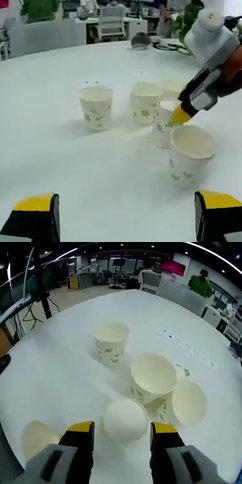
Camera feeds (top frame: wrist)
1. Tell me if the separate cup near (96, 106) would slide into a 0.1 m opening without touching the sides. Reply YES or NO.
YES
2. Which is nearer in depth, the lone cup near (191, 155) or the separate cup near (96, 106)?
lone cup
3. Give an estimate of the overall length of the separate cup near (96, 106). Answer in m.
0.106
